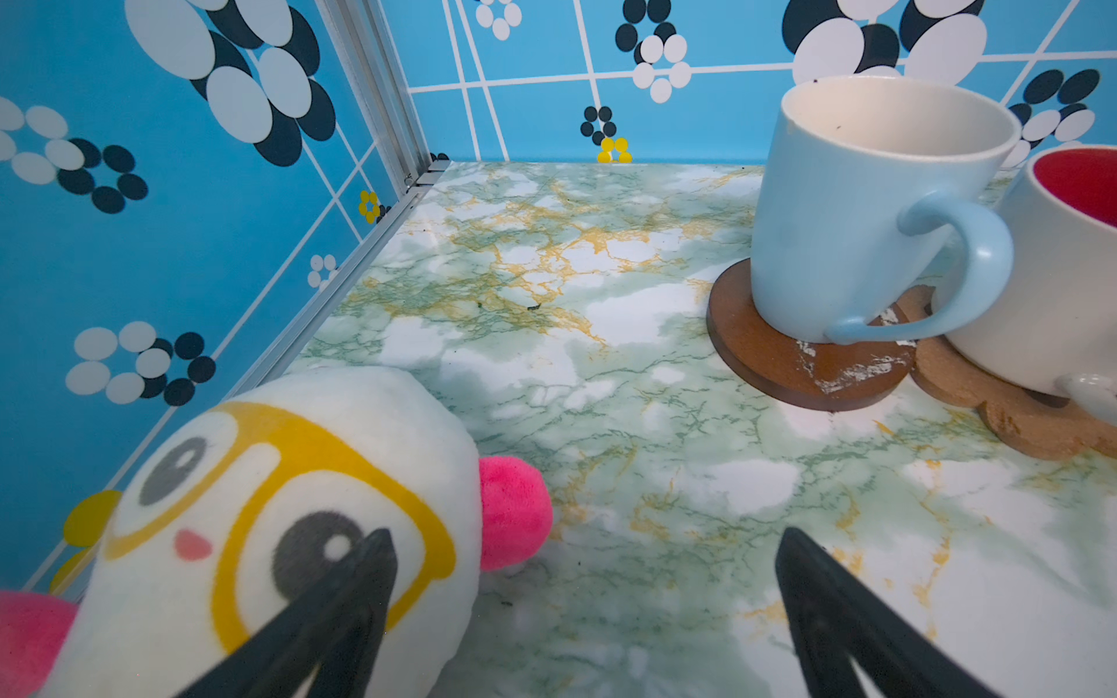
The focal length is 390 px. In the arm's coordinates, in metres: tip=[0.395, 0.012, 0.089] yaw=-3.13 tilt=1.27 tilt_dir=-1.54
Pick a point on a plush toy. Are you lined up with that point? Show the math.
Plush toy: pixel (335, 454)
Spot straight below the gripper: (590, 629)
Error right in the picture ~ -0.074 m
Error up in the picture ~ 0.026 m
Picture right, in the arm's axes = (cos(yaw), sin(yaw)) = (cos(-3.13), sin(-3.13)) = (-1.000, -0.012)
Picture up, in the arm's axes = (-sin(yaw), cos(yaw)) = (0.012, -1.000)
Move = error right * picture right + error up * picture up = -0.074 * (-1.000, -0.012) + 0.026 * (0.012, -1.000) = (0.074, -0.025) m
Goal = tip + move = (0.395, 0.012) + (0.074, -0.025) = (0.469, -0.013) m
Distance to move = sqrt(0.074**2 + (-0.025)**2) = 0.078 m
Lined up (within 0.02 m)? 0.078 >= 0.02, so no
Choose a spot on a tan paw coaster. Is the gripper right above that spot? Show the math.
Tan paw coaster: pixel (1037, 423)
Spot straight below the gripper: (590, 629)
Error right in the picture ~ 0.219 m
Error up in the picture ~ 0.071 m
Picture right, in the arm's axes = (cos(yaw), sin(yaw)) = (cos(-3.13), sin(-3.13)) = (-1.000, -0.012)
Picture up, in the arm's axes = (-sin(yaw), cos(yaw)) = (0.012, -1.000)
Move = error right * picture right + error up * picture up = 0.219 * (-1.000, -0.012) + 0.071 * (0.012, -1.000) = (-0.218, -0.074) m
Goal = tip + move = (0.395, 0.012) + (-0.218, -0.074) = (0.177, -0.062) m
Distance to move = sqrt((-0.218)**2 + (-0.074)**2) = 0.230 m
Lined up (within 0.02 m)? 0.230 >= 0.02, so no
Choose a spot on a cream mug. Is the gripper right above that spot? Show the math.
Cream mug: pixel (1041, 340)
Spot straight below the gripper: (590, 629)
Error right in the picture ~ 0.208 m
Error up in the picture ~ 0.089 m
Picture right, in the arm's axes = (cos(yaw), sin(yaw)) = (cos(-3.13), sin(-3.13)) = (-1.000, -0.012)
Picture up, in the arm's axes = (-sin(yaw), cos(yaw)) = (0.012, -1.000)
Move = error right * picture right + error up * picture up = 0.208 * (-1.000, -0.012) + 0.089 * (0.012, -1.000) = (-0.207, -0.091) m
Goal = tip + move = (0.395, 0.012) + (-0.207, -0.091) = (0.188, -0.079) m
Distance to move = sqrt((-0.207)**2 + (-0.091)**2) = 0.226 m
Lined up (within 0.02 m)? 0.226 >= 0.02, so no
